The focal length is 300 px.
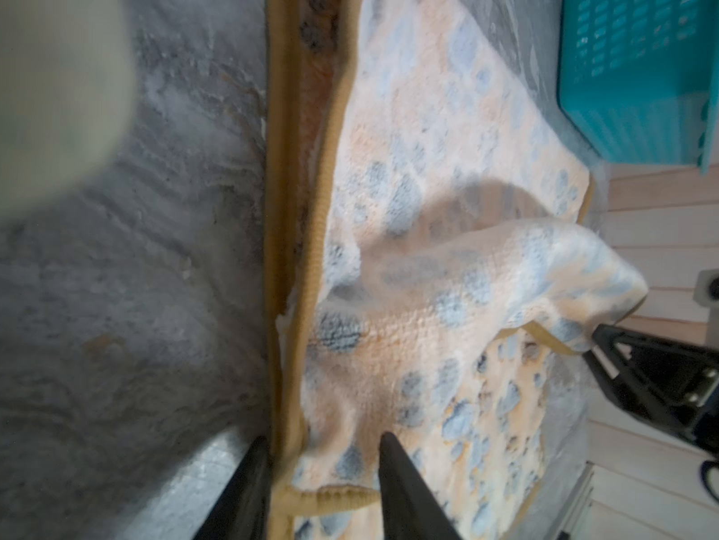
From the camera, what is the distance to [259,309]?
0.347ft

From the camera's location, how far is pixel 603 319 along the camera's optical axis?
0.288 m

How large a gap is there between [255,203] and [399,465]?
0.087 metres

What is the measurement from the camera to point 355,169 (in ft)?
0.401

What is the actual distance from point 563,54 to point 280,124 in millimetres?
357

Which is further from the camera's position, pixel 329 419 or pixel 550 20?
pixel 550 20

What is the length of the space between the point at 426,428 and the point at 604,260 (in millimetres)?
198

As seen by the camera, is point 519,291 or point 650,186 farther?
point 650,186

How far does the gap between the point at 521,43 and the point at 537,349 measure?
0.249 metres

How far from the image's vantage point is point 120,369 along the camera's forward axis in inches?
2.97

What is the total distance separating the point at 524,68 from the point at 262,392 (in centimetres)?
31.1

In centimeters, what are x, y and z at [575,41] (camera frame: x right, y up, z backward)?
(20.5, 20.5, -32.5)

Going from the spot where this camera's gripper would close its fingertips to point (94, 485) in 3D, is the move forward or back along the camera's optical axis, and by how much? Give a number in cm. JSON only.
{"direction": "back", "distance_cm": 2.0}

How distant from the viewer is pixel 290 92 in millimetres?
108

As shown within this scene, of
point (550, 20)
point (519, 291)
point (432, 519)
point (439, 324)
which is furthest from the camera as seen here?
point (550, 20)

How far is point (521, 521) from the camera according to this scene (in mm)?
326

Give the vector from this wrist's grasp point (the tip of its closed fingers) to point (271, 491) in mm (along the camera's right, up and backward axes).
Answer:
(-16, -13, -1)

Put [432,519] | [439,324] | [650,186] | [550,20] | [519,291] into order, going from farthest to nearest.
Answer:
[650,186], [550,20], [519,291], [439,324], [432,519]

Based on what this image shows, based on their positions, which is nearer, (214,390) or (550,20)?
(214,390)

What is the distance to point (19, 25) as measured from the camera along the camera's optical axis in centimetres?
6.0

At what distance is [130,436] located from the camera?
0.255ft

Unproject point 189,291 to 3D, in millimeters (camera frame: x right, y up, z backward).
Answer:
(-53, -6, -88)

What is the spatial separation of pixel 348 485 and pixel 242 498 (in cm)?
5.3

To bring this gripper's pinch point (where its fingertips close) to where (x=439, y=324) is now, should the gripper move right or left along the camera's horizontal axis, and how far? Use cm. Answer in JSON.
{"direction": "right", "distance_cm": 4.2}

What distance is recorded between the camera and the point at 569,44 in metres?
0.330

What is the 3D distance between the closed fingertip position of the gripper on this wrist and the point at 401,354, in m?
0.040

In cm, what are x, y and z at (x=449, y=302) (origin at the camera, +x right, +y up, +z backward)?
(3.4, -1.2, -12.2)
